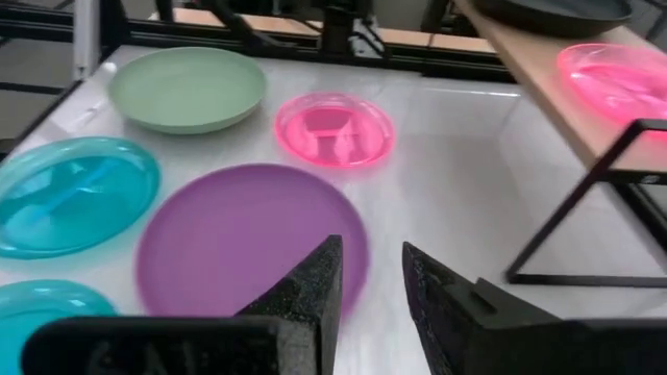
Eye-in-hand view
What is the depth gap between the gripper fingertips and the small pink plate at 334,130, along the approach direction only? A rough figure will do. Roughly 34 centimetres.
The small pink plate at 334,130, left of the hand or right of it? Hmm, left.
